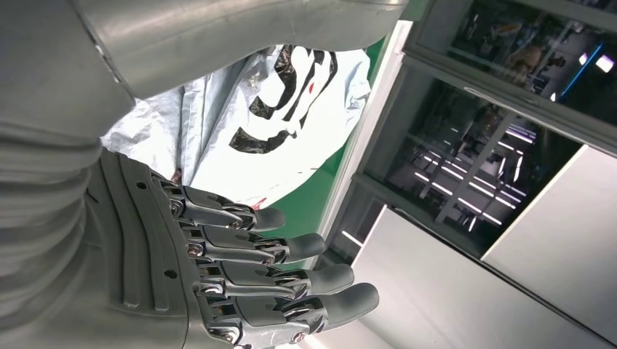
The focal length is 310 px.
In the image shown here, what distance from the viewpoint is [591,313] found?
5.994ft

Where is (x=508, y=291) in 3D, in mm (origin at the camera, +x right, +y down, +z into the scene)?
(1312, 734, 2022)

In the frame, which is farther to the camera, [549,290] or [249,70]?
[549,290]

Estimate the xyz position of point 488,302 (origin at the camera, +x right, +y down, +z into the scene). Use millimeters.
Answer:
(1225, 837, 2102)

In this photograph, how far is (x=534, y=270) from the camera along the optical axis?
1.926 metres

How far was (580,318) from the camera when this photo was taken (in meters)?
1.857

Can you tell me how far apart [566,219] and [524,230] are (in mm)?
212

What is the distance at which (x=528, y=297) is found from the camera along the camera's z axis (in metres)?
1.969

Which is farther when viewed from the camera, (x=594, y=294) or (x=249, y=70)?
(x=594, y=294)

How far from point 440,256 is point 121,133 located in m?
2.318

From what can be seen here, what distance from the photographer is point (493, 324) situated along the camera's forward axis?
2120 mm

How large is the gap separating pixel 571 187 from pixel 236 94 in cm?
214.7

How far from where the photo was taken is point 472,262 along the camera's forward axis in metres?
2.097

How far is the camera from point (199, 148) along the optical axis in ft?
0.900

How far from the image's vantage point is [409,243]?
2300mm

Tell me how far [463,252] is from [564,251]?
543mm
